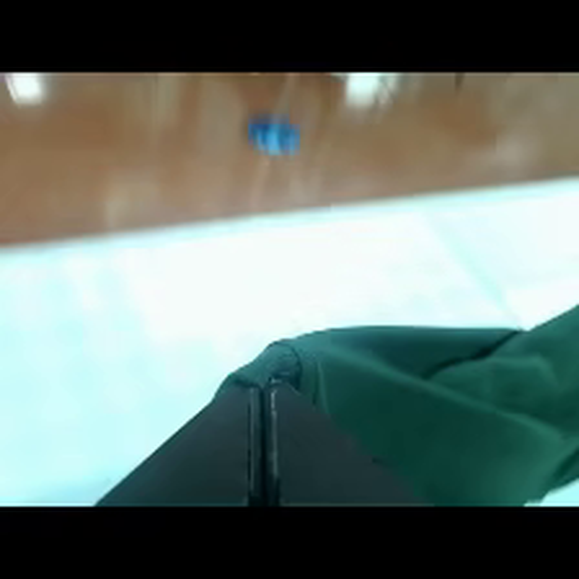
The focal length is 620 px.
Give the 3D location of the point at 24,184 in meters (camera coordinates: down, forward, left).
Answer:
(-0.165, 0.892, 0.352)

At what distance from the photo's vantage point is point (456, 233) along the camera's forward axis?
1128 mm

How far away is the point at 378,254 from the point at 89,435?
1.833 ft

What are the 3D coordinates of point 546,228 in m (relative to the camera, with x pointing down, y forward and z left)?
(-0.139, 1.212, -0.541)

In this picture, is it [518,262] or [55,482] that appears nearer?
[55,482]

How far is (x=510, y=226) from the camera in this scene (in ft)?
3.892

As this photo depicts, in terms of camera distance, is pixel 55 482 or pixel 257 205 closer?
pixel 55 482

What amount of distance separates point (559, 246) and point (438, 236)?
0.859 feet

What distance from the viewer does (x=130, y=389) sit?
766 millimetres

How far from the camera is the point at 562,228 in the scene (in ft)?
4.021

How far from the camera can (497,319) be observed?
1.008 metres

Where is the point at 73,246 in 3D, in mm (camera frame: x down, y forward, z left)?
(-76, 896, 283)

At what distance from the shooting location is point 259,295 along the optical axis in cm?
91.9

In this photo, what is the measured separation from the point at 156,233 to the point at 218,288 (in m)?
0.136

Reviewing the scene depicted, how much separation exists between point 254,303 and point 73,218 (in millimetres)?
299

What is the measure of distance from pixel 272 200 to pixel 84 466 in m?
0.554

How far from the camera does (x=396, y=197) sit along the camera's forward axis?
45.46 inches

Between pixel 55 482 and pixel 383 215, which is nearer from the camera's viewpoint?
pixel 55 482

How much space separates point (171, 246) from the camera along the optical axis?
0.942m

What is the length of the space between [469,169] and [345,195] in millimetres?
277

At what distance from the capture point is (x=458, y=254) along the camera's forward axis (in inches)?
43.00
